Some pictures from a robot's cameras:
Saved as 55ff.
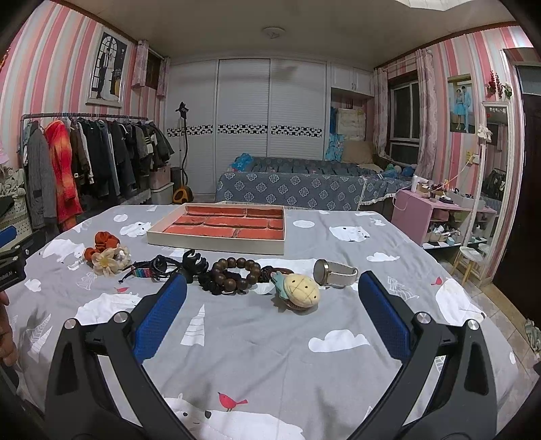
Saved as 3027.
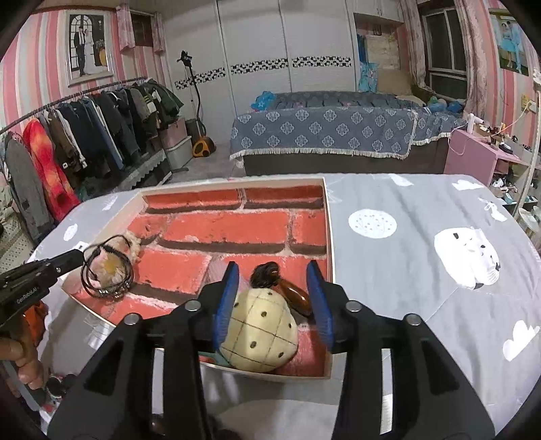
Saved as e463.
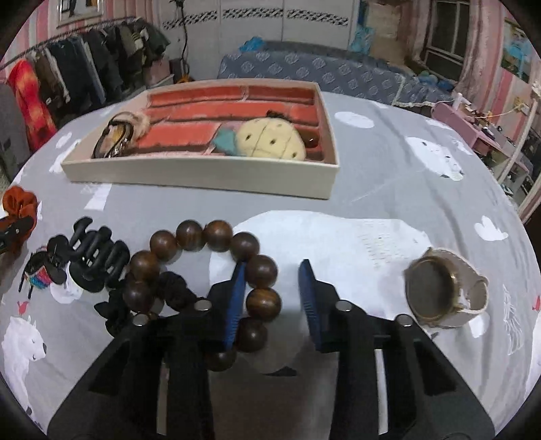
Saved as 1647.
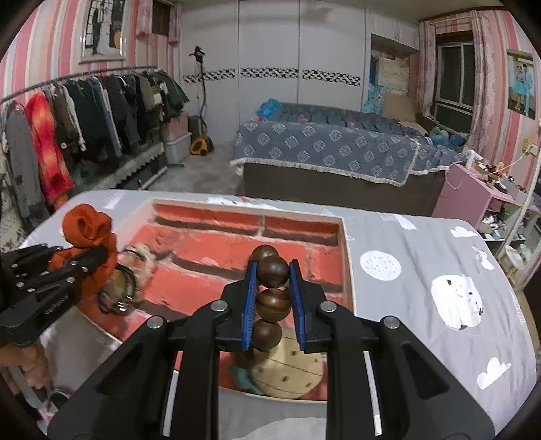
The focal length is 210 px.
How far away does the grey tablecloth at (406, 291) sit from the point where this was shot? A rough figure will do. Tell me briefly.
21 centimeters, roughly.
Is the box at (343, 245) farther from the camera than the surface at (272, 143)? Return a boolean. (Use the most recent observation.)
false
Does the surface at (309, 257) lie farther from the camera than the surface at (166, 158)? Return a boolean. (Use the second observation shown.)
false
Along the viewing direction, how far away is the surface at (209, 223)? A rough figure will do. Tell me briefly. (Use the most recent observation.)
Roughly 33 centimeters from the viewpoint.
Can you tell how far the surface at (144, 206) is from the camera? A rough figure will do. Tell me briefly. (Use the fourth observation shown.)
Its depth is about 32 centimeters.
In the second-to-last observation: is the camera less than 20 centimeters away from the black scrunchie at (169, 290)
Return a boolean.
true
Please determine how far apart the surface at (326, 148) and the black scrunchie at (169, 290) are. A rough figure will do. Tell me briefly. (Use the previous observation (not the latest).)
roughly 17 centimeters
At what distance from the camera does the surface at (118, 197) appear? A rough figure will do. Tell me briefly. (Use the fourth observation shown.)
I'd say 40 centimeters.
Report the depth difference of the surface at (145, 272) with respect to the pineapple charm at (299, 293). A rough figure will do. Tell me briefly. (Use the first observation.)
Around 6 centimeters deeper.
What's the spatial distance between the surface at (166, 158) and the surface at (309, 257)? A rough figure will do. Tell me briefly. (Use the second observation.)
~263 centimeters
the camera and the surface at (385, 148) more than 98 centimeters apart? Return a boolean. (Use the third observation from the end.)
true
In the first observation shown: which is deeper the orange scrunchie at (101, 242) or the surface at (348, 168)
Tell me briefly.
The surface at (348, 168) is further away.
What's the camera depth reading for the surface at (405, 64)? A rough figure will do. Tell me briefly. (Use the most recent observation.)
I'd estimate 221 centimeters.
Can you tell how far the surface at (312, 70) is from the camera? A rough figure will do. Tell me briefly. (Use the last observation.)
Approximately 254 centimeters.
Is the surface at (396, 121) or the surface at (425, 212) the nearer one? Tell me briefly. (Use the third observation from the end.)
Looks like the surface at (425, 212).
